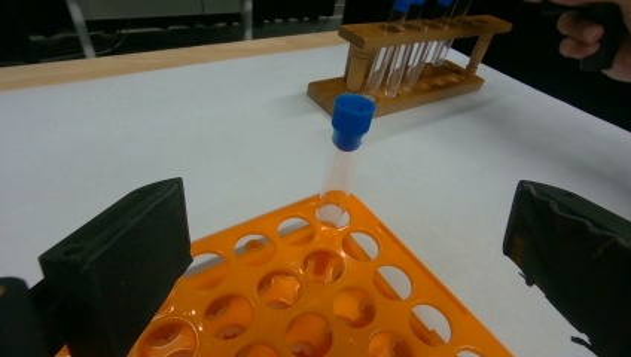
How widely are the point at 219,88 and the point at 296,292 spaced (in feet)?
0.86

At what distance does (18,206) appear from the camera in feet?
0.67

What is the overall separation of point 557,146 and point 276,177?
0.32 metres

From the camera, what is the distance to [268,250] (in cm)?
15.1

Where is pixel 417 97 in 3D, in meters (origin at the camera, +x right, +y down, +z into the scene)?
(0.116, -0.093, 0.367)

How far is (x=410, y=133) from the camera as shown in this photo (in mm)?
330

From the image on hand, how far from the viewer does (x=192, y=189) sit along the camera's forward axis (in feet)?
0.77

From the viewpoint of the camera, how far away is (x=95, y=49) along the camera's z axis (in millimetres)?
1645

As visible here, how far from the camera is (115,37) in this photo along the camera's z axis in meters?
1.78

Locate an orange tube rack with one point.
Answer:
(313, 296)

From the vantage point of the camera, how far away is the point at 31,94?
290 mm

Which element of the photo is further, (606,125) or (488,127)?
(606,125)

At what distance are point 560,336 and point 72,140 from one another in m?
0.36

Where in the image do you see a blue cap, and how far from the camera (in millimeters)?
(351,118), 124 millimeters

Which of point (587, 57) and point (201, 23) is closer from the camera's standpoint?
point (587, 57)

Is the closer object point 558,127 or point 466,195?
point 466,195

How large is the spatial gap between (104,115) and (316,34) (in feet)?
1.28

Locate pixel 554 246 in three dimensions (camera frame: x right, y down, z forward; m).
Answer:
(0.053, 0.015, 0.071)

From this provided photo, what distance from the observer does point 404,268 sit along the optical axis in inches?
5.90
